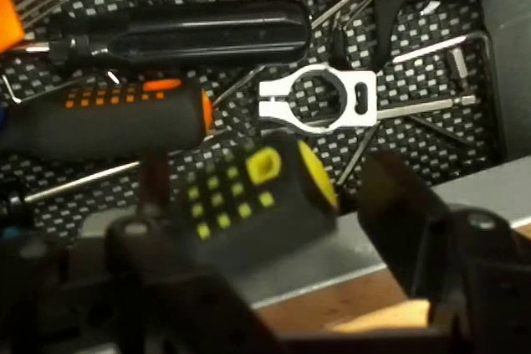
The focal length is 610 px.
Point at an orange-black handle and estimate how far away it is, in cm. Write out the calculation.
Location: (122, 114)
Edges: (90, 88), (97, 160)
Apparent size = sqrt((97 - 90)**2 + (160 - 88)**2) = 72 px
True size ~ 3.3 cm
Distance = focal length * true size / apparent size = 610 * 3.3 / 72 = 28.0 cm
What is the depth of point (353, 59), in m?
0.309
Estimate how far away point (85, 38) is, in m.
0.285
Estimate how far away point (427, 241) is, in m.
0.125
